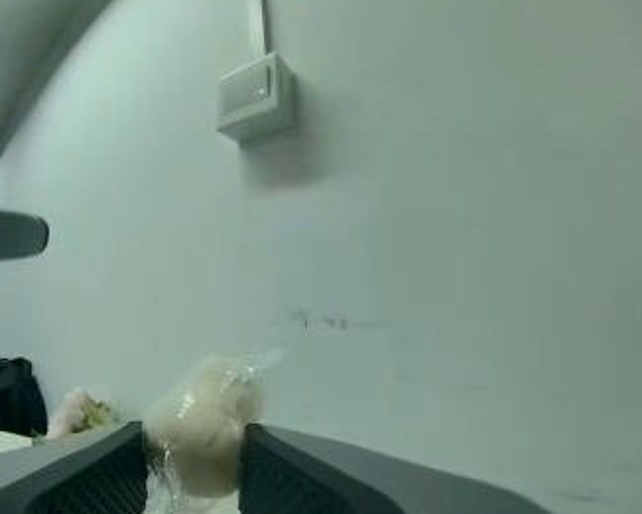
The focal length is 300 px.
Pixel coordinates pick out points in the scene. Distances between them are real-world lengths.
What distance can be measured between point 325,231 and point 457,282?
12.9cm

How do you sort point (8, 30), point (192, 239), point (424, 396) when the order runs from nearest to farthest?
point (424, 396)
point (192, 239)
point (8, 30)

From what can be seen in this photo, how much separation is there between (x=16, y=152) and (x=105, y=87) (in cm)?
119.5

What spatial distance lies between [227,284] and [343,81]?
0.270 meters

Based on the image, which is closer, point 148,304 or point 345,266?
point 345,266

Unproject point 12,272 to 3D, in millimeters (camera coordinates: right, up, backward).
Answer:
(-1240, -44, -785)

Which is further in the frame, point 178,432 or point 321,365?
point 321,365

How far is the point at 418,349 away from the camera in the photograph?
0.866 ft

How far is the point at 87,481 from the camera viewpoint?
5.1 centimetres

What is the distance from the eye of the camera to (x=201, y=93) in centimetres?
41.8

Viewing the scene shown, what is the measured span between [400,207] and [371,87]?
0.134 metres

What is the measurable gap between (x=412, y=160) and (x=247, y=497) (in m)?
0.287

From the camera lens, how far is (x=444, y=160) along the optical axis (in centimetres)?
27.8

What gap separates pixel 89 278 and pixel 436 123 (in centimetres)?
63.3

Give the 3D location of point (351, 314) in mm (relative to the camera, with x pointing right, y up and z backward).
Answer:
(30, -53, -289)

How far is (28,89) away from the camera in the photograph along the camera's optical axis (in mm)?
1193

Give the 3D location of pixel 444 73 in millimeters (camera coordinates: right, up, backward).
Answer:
(131, 175, -287)

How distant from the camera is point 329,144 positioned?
1.059ft

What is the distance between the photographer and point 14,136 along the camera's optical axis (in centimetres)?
115.6

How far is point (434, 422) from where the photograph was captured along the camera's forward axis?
0.247 metres

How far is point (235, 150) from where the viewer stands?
372 millimetres

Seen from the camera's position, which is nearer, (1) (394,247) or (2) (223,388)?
(2) (223,388)

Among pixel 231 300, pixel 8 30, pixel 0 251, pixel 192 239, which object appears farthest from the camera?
pixel 8 30
